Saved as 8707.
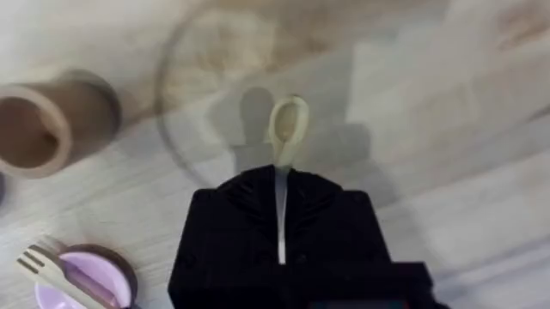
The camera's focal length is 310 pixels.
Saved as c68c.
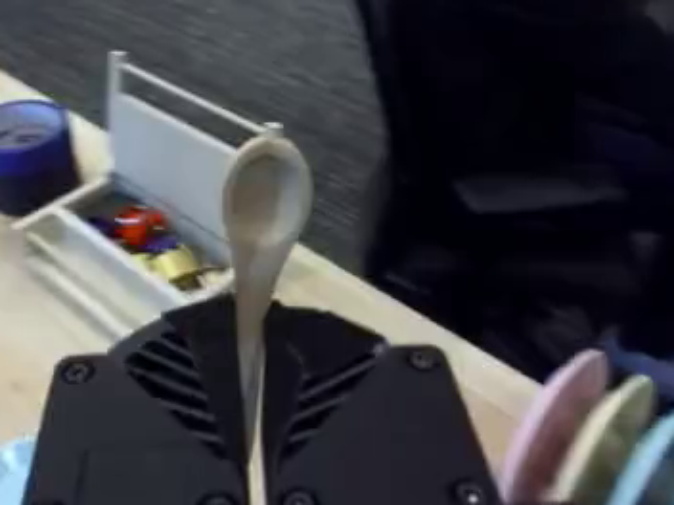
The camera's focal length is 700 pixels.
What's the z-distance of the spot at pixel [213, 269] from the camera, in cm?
In this image, the depth of the spot at pixel [213, 269] is roughly 56.3 cm.
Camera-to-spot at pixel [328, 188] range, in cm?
Looking through the camera, the spot at pixel [328, 188] is about 216.2 cm away.
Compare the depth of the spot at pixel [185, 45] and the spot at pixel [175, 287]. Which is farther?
Comparing how far the spot at pixel [185, 45] and the spot at pixel [175, 287] are from the camera, the farther is the spot at pixel [185, 45].
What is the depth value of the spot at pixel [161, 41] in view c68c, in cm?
Measured from the camera, the spot at pixel [161, 41] in view c68c is 290.4 cm away.
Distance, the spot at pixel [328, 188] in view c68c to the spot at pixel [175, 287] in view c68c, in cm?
The Euclidean distance from the spot at pixel [328, 188] in view c68c to the spot at pixel [175, 287] in view c68c measures 163.8 cm.
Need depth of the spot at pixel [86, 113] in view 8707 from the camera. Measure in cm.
Looking through the camera, the spot at pixel [86, 113] in view 8707 is about 20.4 cm away.
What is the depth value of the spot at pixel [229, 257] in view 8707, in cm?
The distance between the lens and the spot at pixel [229, 257] in view 8707 is 11.4 cm.
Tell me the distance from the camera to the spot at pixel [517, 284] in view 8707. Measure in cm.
The photo places the spot at pixel [517, 284] in view 8707 at a depth of 29.2 cm.
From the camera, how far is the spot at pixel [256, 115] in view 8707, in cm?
The spot at pixel [256, 115] in view 8707 is at a depth of 24.4 cm.
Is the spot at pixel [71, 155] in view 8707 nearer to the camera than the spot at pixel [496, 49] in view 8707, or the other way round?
Of the spot at pixel [496, 49] in view 8707 and the spot at pixel [71, 155] in view 8707, the camera is closer to the spot at pixel [71, 155] in view 8707.
